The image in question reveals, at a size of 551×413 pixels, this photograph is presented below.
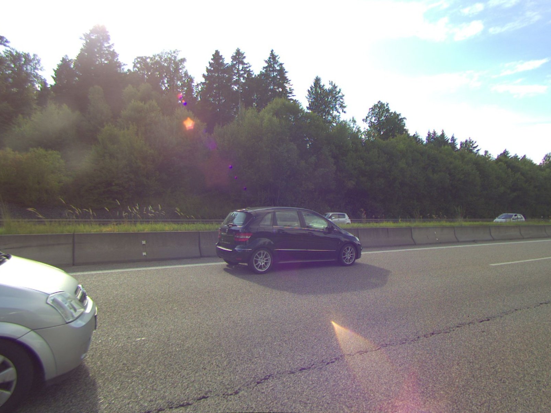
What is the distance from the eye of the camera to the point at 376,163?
4373cm

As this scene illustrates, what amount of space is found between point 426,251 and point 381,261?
3306mm

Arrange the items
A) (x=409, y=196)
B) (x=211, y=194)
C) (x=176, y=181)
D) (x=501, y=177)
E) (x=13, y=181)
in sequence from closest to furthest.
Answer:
(x=13, y=181) < (x=176, y=181) < (x=211, y=194) < (x=409, y=196) < (x=501, y=177)

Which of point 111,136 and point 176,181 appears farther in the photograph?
point 176,181

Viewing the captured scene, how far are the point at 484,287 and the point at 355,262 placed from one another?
339 cm

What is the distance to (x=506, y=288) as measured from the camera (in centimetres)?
684

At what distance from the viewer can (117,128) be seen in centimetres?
3283

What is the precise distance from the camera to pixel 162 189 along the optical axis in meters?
35.0

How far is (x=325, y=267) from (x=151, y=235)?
16.8ft

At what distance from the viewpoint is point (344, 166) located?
137 feet

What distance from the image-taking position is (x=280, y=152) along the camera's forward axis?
36874 millimetres

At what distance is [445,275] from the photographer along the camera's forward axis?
8.11 metres

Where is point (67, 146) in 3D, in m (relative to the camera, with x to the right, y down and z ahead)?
(-28.85, -8.07, 45.81)

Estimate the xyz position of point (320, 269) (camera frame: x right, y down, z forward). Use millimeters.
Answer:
(1109, 1508, 8475)

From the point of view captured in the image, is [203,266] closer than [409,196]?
Yes

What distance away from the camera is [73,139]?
44424mm

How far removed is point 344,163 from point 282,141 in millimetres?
9411

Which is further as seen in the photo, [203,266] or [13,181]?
[13,181]

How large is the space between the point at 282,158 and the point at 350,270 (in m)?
30.0

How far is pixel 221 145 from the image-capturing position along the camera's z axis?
112 ft

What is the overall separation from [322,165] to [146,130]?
20037 mm

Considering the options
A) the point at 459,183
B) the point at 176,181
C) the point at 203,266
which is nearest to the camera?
the point at 203,266

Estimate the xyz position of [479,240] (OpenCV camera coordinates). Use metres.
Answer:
(10.15, 1.64, 17.38)
